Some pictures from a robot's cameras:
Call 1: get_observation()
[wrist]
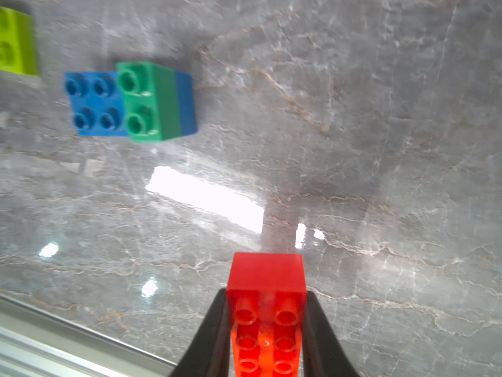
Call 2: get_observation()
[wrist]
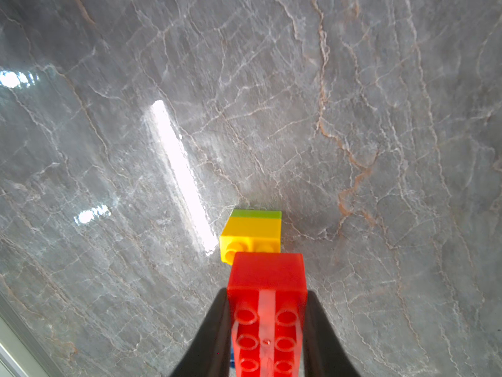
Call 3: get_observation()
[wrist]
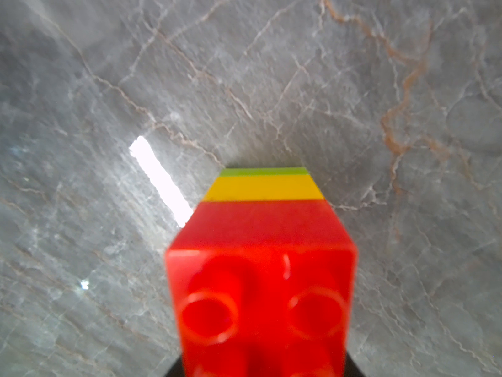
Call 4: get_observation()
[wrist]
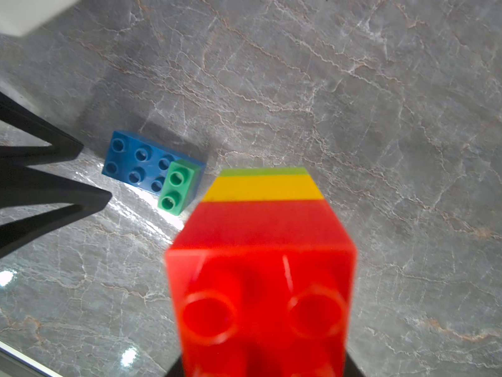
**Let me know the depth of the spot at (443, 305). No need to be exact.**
0.21 meters

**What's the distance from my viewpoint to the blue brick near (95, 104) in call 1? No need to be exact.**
0.12 meters

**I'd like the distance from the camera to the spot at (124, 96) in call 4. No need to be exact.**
0.17 meters

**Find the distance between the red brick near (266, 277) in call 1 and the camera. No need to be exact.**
0.09 meters

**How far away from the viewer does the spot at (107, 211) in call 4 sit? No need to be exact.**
0.18 meters

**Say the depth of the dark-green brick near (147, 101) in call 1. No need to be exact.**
0.09 meters

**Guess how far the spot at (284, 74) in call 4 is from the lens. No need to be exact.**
0.16 meters

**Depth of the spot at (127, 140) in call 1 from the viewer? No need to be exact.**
0.15 meters

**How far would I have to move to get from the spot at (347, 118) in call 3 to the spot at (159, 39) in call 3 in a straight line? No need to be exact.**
0.07 meters

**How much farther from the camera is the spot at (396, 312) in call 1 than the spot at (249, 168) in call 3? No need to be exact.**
0.07 meters

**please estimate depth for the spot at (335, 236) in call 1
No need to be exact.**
0.14 meters

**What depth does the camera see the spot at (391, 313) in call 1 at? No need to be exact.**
0.15 meters

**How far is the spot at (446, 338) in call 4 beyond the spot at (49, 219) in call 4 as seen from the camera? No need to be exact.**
0.08 meters

